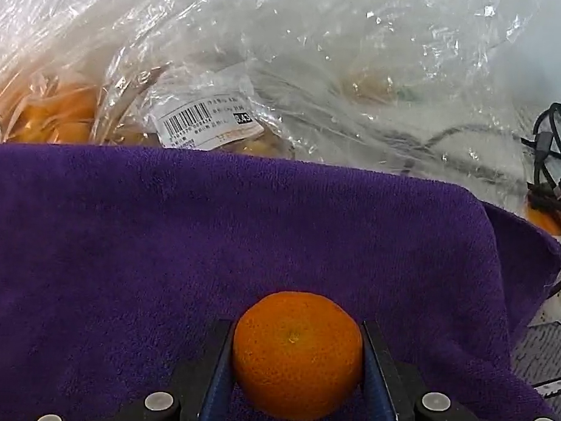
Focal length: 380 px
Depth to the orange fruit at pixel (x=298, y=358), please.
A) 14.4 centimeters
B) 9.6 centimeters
B) 9.6 centimeters

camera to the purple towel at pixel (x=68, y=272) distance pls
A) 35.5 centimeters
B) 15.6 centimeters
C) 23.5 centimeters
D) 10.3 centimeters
B) 15.6 centimeters

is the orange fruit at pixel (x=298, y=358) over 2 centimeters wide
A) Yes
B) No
A) Yes

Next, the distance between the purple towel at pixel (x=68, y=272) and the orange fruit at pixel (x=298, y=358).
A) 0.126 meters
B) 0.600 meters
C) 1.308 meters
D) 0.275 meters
A) 0.126 meters

